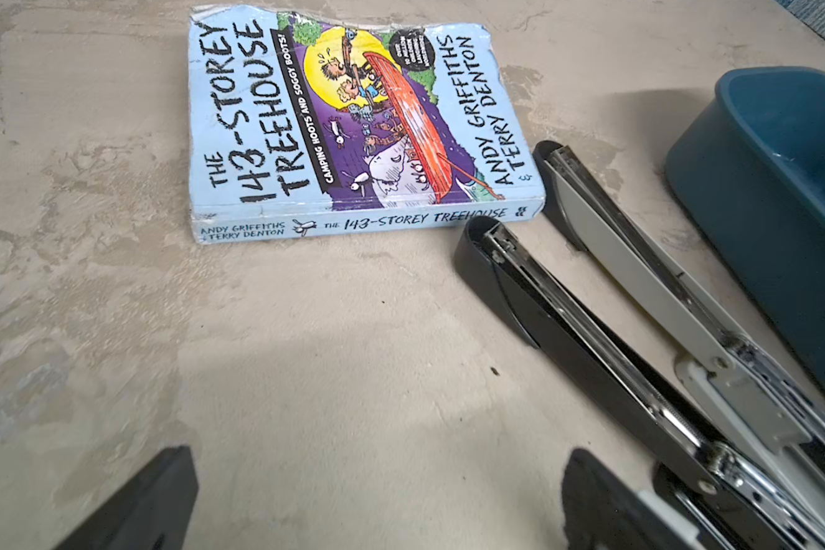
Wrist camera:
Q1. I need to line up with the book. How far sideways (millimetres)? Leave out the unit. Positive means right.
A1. -8

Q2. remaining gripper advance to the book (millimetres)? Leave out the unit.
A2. 178

